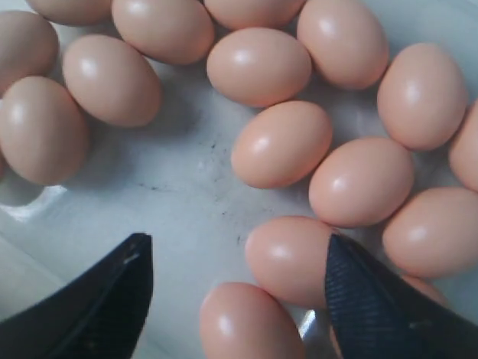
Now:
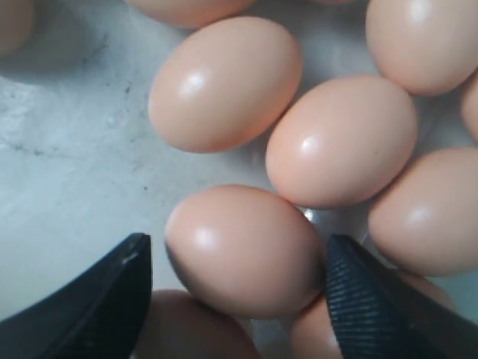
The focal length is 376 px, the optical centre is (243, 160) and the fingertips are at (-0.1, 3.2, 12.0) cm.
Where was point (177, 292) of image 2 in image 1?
[250, 285]
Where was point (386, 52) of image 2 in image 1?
[391, 122]
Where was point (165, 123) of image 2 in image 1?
[243, 168]
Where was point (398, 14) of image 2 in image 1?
[397, 98]
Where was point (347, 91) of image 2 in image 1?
[363, 148]
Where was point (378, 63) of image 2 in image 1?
[387, 128]
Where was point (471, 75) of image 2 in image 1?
[452, 136]
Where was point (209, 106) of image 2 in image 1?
[271, 157]
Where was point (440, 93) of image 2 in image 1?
[430, 148]
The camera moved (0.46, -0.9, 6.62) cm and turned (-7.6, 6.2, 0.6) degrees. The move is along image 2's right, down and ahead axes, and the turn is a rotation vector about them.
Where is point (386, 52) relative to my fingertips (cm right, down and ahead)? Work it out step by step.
Same point in image 1: (391, 122)
Lens distortion: small
Without the rotation = (391, 122) rotated by (7.6, -6.2, -0.6) degrees = (348, 72)
Disparity in x = 348 - 386 = -38 px
Pixels from centre = 348 - 243 = 105 px
Depth = (focal length * move right - pixels from centre * move ahead) / disparity = (376 * 0.46 - 105 * 6.62) / (-38) = (172.96 - 695.1) / (-38) = -522.14 / (-38) = 13.7 cm
Right of the camera = (x - centre x) * depth / focal length = (386 - 243) * 13.7 / 376 = 5.2 cm
Down from the camera = (y - centre y) * depth / focal length = (52 - 160) * 13.7 / 376 = -3.9 cm
From the fingertips = (right, down, depth) - fingertips = (5.2, -3.9, 13.7) - (-0.1, 3.2, 12.0) = (5.3, -7.1, 1.7) cm
Between the fingers? no
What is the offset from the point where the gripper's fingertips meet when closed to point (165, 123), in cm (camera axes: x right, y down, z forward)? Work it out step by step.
Same point in image 1: (243, 168)
Lens distortion: small
Without the rotation = (243, 168) rotated by (7.6, -6.2, -0.6) degrees = (202, 118)
Disparity in x = 202 - 165 = 37 px
Pixels from centre = 202 - 243 = -41 px
Depth = (focal length * move right - pixels from centre * move ahead) / disparity = (376 * 0.46 - (-41) * 6.62) / 37 = (172.96 - (-271.42)) / 37 = 444.38 / 37 = 12.0 cm
Right of the camera = (x - centre x) * depth / focal length = (165 - 243) * 12.0 / 376 = -2.5 cm
Down from the camera = (y - centre y) * depth / focal length = (123 - 160) * 12.0 / 376 = -1.2 cm
From the fingertips = (right, down, depth) - fingertips = (-2.5, -1.2, 12.0) - (-0.1, 3.2, 12.0) = (-2.4, -4.4, 0.0) cm
Between the fingers? no
